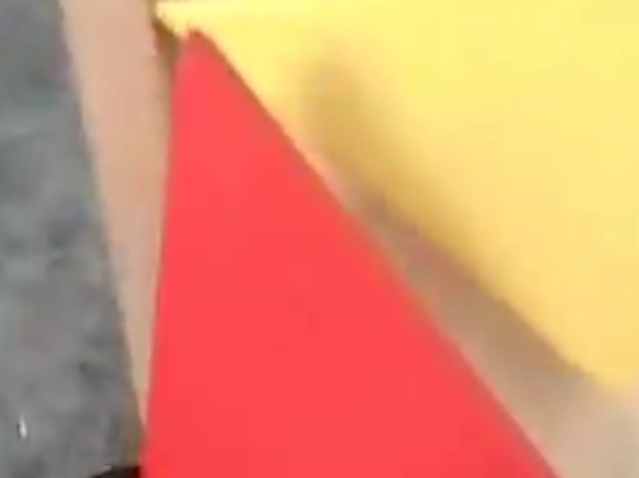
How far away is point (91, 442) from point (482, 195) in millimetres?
68

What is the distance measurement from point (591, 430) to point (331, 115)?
0.06m

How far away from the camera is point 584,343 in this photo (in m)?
0.13

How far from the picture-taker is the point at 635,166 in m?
0.12

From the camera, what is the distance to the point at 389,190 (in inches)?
4.84

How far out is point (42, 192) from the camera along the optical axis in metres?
0.14

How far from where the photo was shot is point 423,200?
4.86 inches

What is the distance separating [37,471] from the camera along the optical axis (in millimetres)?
157

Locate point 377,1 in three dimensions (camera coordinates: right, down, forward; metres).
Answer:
(0.006, -0.024, 0.115)

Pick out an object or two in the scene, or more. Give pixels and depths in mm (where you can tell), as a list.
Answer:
- yellow triangle [613,139]: 120 mm
- flat red triangle [297,379]

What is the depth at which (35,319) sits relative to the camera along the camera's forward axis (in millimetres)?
145

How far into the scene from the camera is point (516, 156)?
12.1 cm

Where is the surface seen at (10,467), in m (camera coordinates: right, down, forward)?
(-0.045, 0.033, 0.156)
